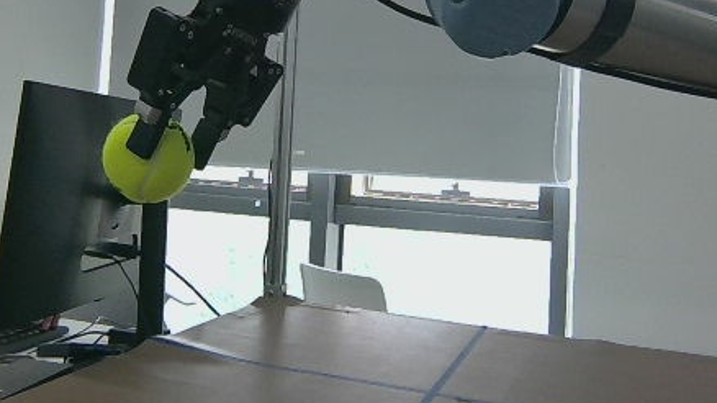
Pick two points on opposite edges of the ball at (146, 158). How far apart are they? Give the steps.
Actual size ≈ 6.6 cm
Edge pixels: (102, 158), (193, 158)
Size in the image = 193 - 102 = 91 px
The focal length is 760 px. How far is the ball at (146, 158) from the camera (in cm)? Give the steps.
Distance = focal length × actual size / size in the image = 760 × 6.6 / 91 = 55.1 cm
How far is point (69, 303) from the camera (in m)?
1.09
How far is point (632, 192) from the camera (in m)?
2.27
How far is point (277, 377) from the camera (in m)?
0.92
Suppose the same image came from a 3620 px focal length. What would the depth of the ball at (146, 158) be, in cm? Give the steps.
Distance = focal length × actual size / size in the image = 3620 × 6.6 / 91 = 262.5 cm
